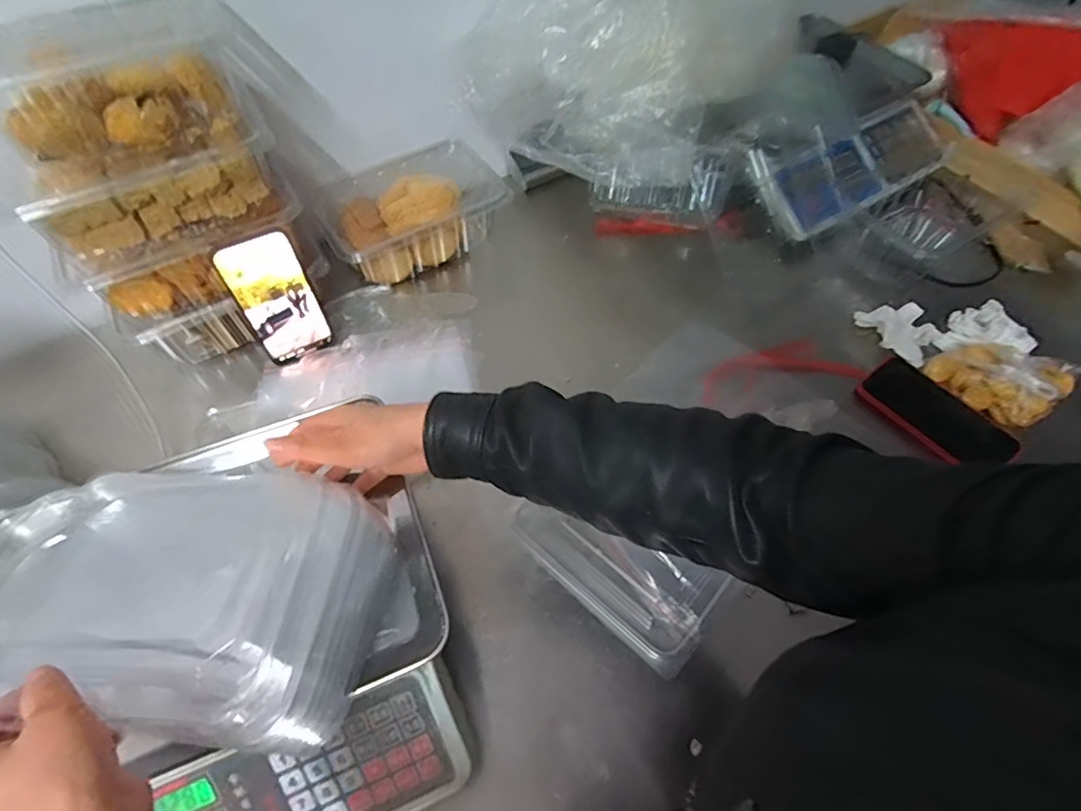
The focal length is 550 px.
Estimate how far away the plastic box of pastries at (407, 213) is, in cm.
75.2
